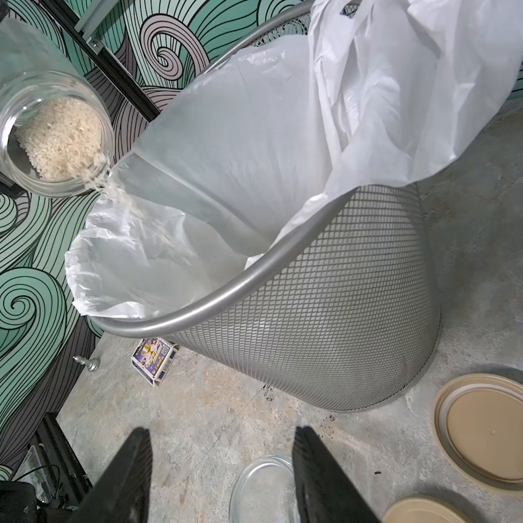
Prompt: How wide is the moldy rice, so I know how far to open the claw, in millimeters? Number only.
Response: 58

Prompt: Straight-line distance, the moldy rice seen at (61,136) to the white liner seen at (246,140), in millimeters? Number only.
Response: 191

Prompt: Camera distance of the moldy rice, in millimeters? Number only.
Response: 216

